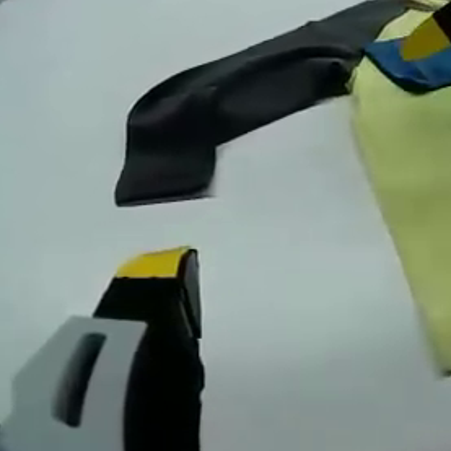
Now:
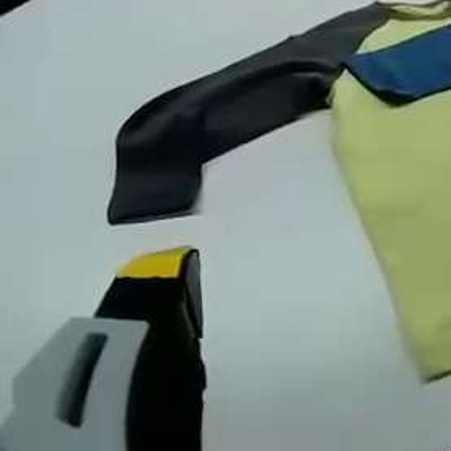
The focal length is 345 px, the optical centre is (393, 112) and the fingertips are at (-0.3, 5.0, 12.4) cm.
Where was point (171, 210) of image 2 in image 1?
[183, 192]
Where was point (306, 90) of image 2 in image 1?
[327, 75]
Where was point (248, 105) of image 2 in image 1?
[265, 88]
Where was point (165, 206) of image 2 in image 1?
[177, 188]
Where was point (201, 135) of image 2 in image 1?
[215, 117]
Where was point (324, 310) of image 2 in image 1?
[341, 297]
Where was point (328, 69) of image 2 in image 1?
[348, 55]
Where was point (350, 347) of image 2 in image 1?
[367, 337]
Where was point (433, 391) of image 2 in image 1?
out of view
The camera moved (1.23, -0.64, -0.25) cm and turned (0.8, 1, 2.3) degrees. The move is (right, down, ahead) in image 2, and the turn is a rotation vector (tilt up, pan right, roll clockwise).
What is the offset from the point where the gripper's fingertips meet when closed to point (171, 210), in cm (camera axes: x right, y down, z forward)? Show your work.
Match in image 1: (183, 192)
Lens distortion: too large to triangulate
Depth ≈ 21.9 cm
Right of the camera ≈ -17.2 cm
Down from the camera ≈ 7.7 cm
Offset = (right, down, depth) - fingertips = (-17.2, 7.7, 21.9) - (-0.3, 5.0, 12.4) = (-16.9, 2.7, 9.5) cm
If I closed now, would that point be between the fingertips? no
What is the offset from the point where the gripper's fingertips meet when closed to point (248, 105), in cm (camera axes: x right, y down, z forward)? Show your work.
Match in image 1: (265, 88)
Lens distortion: too large to triangulate
Depth ≈ 30.4 cm
Right of the camera ≈ -13.6 cm
Down from the camera ≈ -0.7 cm
Offset = (right, down, depth) - fingertips = (-13.6, -0.7, 30.4) - (-0.3, 5.0, 12.4) = (-13.3, -5.7, 18.0) cm
If I closed now, would that point be between the fingertips? no
